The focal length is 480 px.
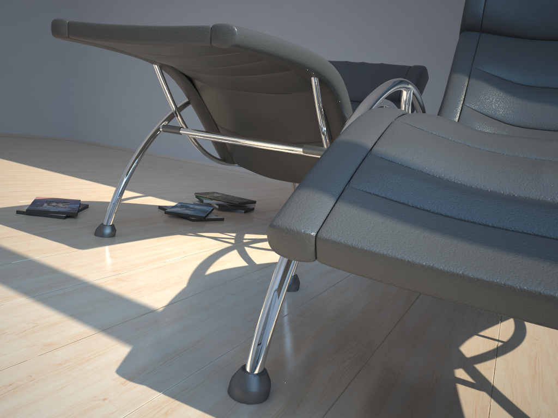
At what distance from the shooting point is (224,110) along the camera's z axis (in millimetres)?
1942

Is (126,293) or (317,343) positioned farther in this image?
(126,293)

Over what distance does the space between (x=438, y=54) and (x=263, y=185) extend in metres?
1.95

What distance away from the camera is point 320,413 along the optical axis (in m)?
0.82

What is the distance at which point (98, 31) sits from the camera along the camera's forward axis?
1.28 meters

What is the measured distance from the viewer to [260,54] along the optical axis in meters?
1.21

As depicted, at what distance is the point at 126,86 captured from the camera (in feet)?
19.5

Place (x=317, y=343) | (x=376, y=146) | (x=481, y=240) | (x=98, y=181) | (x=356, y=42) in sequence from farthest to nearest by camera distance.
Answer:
1. (x=356, y=42)
2. (x=98, y=181)
3. (x=317, y=343)
4. (x=376, y=146)
5. (x=481, y=240)

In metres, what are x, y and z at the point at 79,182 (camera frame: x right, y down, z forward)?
(-1.23, -0.16, 2.98)

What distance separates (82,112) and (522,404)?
20.9 ft

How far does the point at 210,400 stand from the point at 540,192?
0.62 meters

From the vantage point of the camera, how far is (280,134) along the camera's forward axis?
192 centimetres

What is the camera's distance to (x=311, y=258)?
0.61 metres

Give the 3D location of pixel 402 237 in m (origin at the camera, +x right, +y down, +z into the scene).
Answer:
(0.15, 0.03, 0.58)

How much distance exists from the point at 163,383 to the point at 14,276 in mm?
653

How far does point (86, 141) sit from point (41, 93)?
2.52 ft

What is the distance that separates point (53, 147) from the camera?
5.08m

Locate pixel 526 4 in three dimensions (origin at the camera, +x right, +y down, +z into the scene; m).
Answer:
(0.97, -0.80, 1.89)

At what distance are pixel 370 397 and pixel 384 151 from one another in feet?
1.50

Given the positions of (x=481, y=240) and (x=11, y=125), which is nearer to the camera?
(x=481, y=240)

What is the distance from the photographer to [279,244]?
24.4 inches

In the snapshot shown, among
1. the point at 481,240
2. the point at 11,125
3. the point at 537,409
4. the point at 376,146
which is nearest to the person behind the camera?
the point at 481,240

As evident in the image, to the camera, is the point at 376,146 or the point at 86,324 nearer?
the point at 376,146
